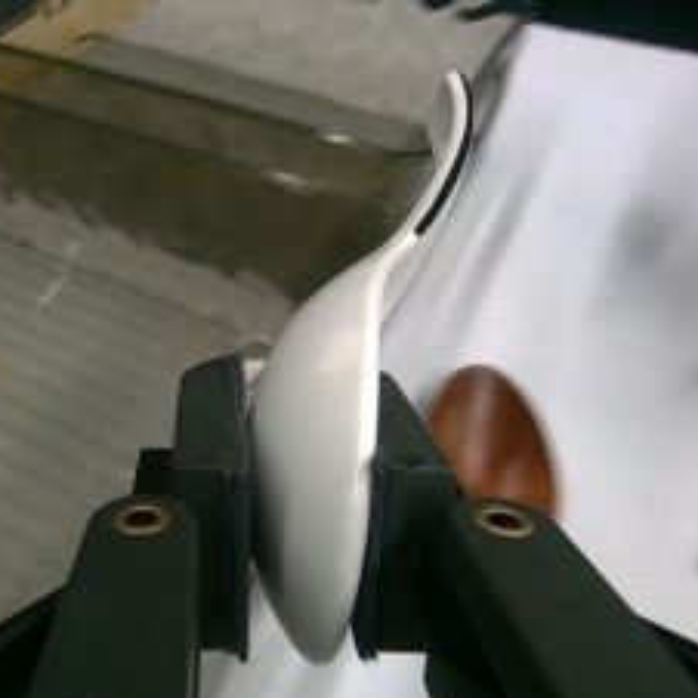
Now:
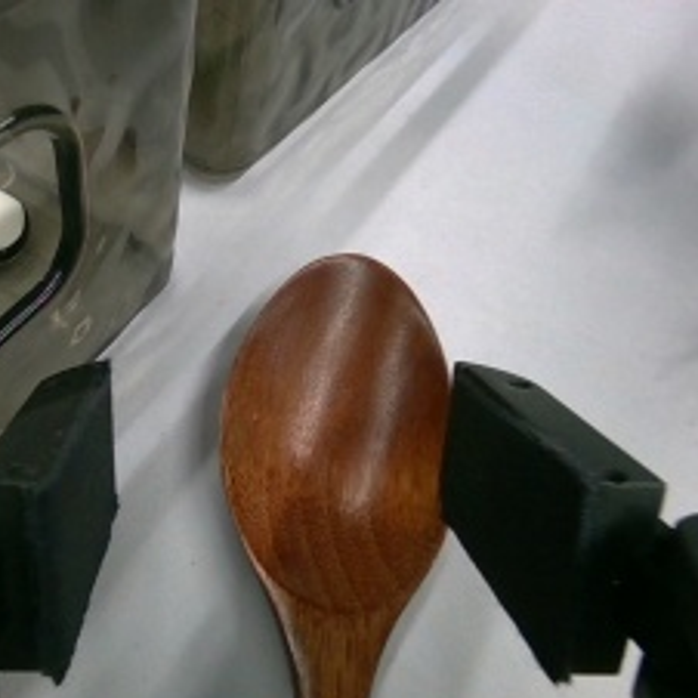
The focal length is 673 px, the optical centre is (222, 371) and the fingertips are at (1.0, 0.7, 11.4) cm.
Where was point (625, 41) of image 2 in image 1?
[608, 172]
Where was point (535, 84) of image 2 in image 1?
[553, 216]
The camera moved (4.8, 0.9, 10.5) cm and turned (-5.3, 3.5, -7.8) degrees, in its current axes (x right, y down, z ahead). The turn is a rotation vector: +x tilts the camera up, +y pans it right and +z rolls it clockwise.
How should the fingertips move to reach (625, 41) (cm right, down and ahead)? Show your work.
In image 1: (608, 172)
Lens distortion: small
Corrected for the turn = (608, 172) rotated by (5.3, -3.5, 7.8) degrees = (592, 162)
Disparity in y = 162 − 41 = 121 px
Pixels from centre = 162 − 371 = -209 px
Depth = (focal length × move down − pixels from centre × move ahead) / disparity = (673 × 0.9 − (-209) × 10.5) / 121 = (605.7 − (-2194.5)) / 121 = 2800.2 / 121 = 23.1 cm
Right of the camera ≈ 14.0 cm
Down from the camera ≈ -11.5 cm
From the fingertips = (right, down, depth) − fingertips = (14.0, -11.5, 23.1) − (1.0, 0.7, 11.4) = (13.0, -12.2, 11.7) cm
Between the fingers? no
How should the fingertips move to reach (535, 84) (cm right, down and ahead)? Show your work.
In image 1: (553, 216)
Lens distortion: small
Corrected for the turn = (553, 216) rotated by (5.3, -3.5, 7.8) degrees = (532, 198)
Disparity in y = 198 − 84 = 114 px
Pixels from centre = 198 − 371 = -173 px
Depth = (focal length × move down − pixels from centre × move ahead) / disparity = (673 × 0.9 − (-173) × 10.5) / 114 = (605.7 − (-1816.5)) / 114 = 2422.2 / 114 = 21.2 cm
Right of the camera = (x − centre x) × depth / focal length = (535 − 222) × 21.2 / 673 = 9.9 cm
Down from the camera = (y − centre y) × depth / focal length = (84 − 371) × 21.2 / 673 = -9.0 cm
From the fingertips = (right, down, depth) − fingertips = (9.9, -9.0, 21.2) − (1.0, 0.7, 11.4) = (8.9, -9.7, 9.8) cm
Between the fingers? no
